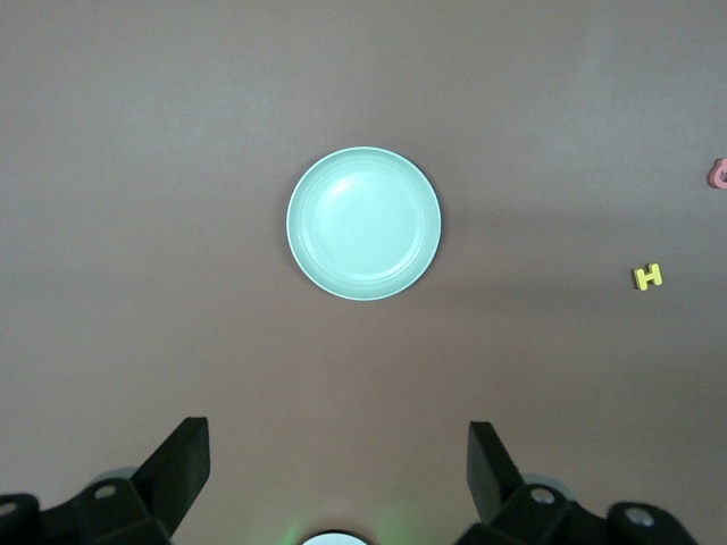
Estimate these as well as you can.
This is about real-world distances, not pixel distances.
[INFO] Distance (the spot at (203, 38), the spot at (577, 353)): 65.4 centimetres.
[INFO] Distance (the spot at (138, 194), the spot at (322, 172)): 24.9 centimetres.
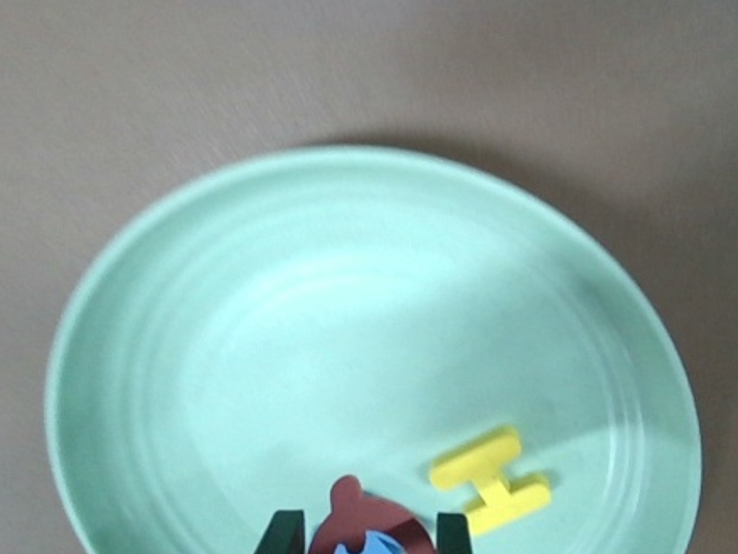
[INFO] Distance (the spot at (533, 426), the spot at (585, 443)): 1.7 centimetres.
[INFO] Distance (the spot at (464, 544), the spot at (319, 408)): 8.5 centimetres.
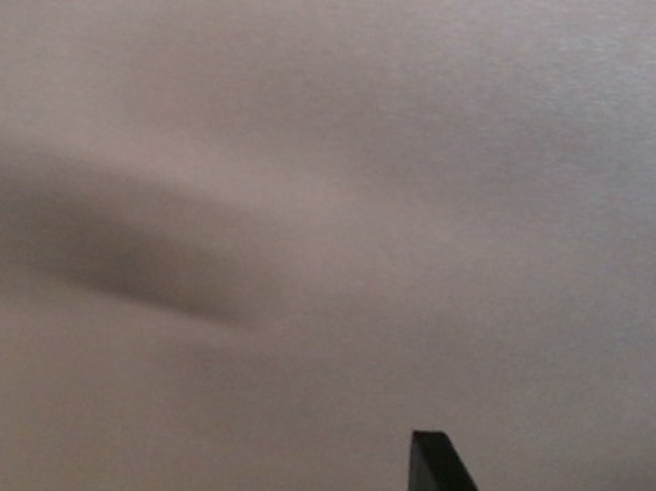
[INFO] Distance (the spot at (616, 367), the spot at (552, 37)): 11.2 centimetres.
[INFO] Distance (the spot at (433, 347), the spot at (543, 87)): 8.5 centimetres.
